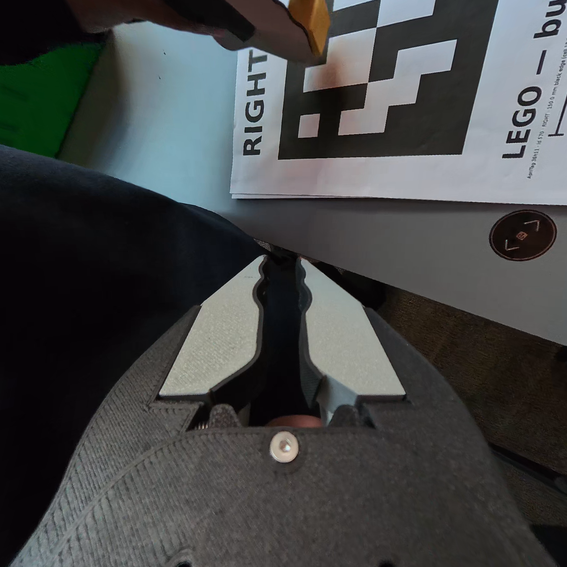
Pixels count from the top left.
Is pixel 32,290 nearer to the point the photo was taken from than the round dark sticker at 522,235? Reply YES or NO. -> YES.
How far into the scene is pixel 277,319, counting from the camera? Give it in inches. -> 8 inches.
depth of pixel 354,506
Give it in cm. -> 4 centimetres.
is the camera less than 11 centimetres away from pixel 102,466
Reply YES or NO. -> YES.
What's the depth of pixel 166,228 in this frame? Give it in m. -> 0.19 metres.
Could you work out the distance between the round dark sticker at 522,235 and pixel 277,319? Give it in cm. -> 19 centimetres.
